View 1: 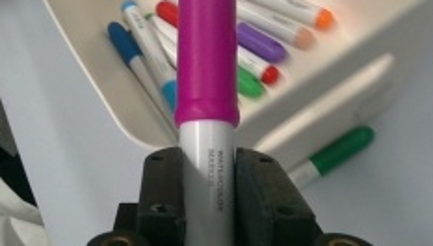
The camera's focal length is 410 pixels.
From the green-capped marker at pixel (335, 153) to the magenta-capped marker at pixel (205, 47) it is 20.1 cm.
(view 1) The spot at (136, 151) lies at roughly 34.4 cm from the camera.
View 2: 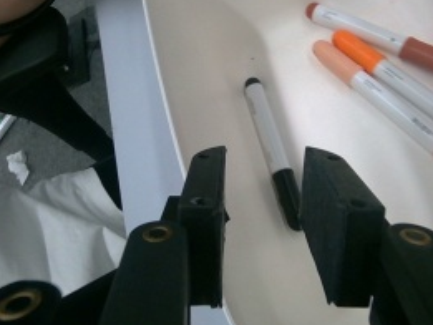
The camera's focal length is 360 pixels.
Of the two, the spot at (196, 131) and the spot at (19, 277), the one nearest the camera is the spot at (196, 131).
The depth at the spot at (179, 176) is 33.0 cm.
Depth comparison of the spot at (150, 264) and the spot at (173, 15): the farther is the spot at (173, 15).
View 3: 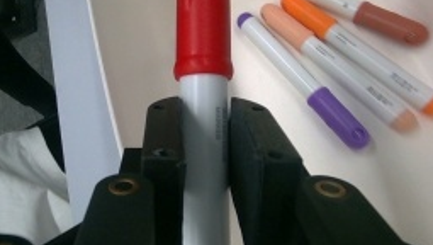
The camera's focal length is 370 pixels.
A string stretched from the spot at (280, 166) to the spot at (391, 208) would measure 20.7 cm.
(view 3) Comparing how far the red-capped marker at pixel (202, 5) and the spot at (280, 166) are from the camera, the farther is the red-capped marker at pixel (202, 5).
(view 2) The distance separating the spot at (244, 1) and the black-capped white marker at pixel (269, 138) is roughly 11.5 cm.
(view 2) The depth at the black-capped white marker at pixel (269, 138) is 27.2 cm.
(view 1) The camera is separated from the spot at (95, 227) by 32.8 cm.
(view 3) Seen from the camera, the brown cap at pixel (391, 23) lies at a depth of 26.1 cm.
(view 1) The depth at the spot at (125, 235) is 7.2 cm.
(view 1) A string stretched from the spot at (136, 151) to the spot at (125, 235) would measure 27.7 cm.
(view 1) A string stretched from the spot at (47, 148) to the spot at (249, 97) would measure 19.5 cm.
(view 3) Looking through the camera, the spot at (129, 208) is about 6.3 cm away.
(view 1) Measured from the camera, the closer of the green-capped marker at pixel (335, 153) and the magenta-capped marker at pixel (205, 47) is the magenta-capped marker.
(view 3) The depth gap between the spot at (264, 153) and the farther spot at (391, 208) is 17.5 cm.
